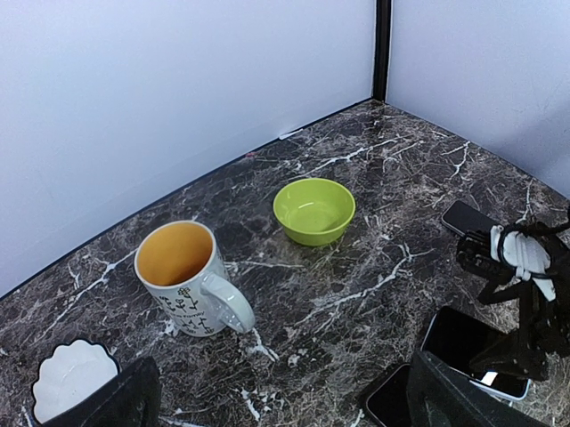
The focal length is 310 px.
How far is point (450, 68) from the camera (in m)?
0.611
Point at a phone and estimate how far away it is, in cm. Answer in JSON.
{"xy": [456, 337], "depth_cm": 29.0}
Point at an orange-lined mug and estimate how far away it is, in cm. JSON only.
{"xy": [179, 264], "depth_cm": 34.3}
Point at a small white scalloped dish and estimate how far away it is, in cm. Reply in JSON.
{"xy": [80, 366], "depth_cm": 30.1}
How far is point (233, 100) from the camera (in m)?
0.563
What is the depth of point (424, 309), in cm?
34.0
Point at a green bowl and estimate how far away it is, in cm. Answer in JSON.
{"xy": [313, 208], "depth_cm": 46.6}
